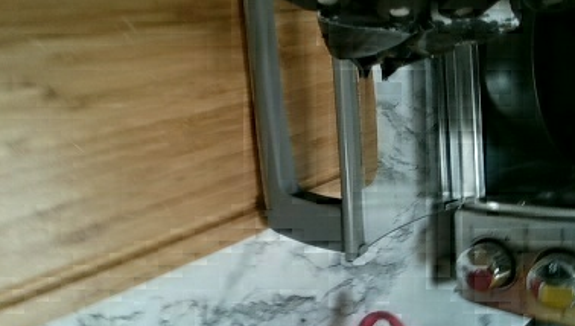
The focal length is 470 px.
From where this photo was taken, how far away is the spot at x=131, y=305? In centimetres, please. Reply in plain English. Looks like 27.6 cm.
What's the 3D distance the spot at x=49, y=229 to the spot at x=157, y=130? In centimetres, please. Reply in plain English. About 7.3 cm apart.
nearer the camera? the spot at x=70, y=239 or the spot at x=244, y=35
Reply in plain English. The spot at x=70, y=239 is closest.
